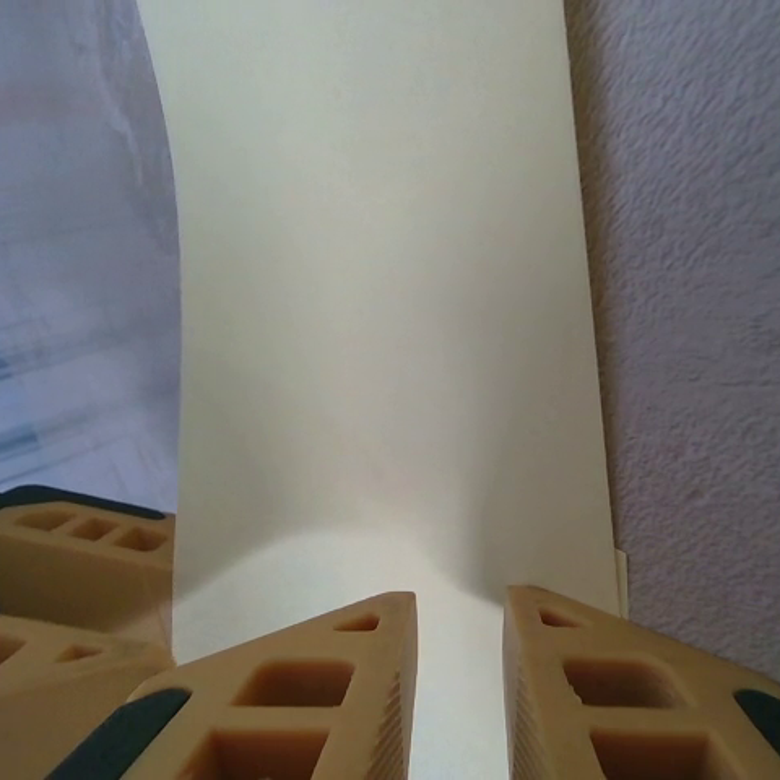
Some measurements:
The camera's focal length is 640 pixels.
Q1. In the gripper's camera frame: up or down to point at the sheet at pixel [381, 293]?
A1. up

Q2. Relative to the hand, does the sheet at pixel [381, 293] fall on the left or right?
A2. left

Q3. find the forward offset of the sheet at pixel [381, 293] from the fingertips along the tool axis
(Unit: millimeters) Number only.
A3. 18

